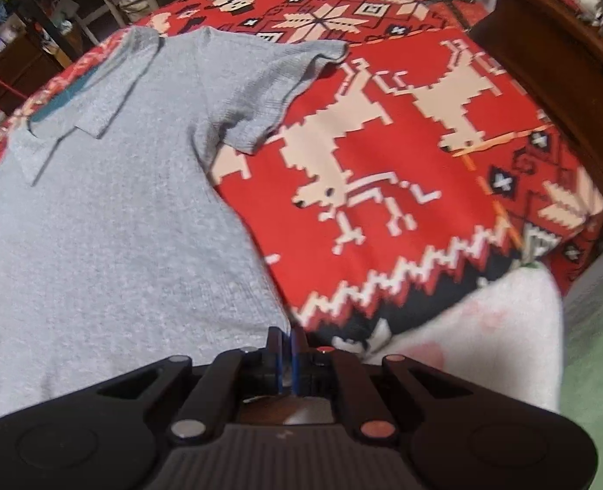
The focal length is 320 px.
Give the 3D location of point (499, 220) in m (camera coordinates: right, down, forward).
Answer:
(0.129, -0.017, 0.182)

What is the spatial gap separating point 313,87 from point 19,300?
0.347m

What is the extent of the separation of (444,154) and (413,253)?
0.079 m

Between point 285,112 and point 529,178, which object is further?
point 285,112

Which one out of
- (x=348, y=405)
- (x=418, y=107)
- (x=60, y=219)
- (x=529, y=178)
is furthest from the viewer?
(x=60, y=219)

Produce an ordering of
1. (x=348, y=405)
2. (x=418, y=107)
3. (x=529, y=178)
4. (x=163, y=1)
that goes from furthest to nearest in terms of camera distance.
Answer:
(x=163, y=1)
(x=418, y=107)
(x=529, y=178)
(x=348, y=405)

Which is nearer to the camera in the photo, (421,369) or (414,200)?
(421,369)

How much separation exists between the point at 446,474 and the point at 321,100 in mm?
254

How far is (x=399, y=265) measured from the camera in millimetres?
185

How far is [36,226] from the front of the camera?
25.7 cm

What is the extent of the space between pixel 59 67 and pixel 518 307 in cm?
204.8

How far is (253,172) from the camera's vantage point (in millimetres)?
229

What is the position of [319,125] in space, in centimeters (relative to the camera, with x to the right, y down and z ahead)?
(1.4, -9.0, 23.2)

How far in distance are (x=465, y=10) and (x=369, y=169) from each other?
0.862 m

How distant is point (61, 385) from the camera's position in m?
0.192

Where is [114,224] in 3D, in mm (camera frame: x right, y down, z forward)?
(-150, -18, 229)

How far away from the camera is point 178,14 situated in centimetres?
36.3

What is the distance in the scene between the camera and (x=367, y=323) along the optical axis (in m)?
0.179

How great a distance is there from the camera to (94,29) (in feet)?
4.197

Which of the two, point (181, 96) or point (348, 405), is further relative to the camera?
point (181, 96)

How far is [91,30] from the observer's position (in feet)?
4.149

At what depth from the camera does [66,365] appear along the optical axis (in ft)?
0.647

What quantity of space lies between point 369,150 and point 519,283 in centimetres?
13.4
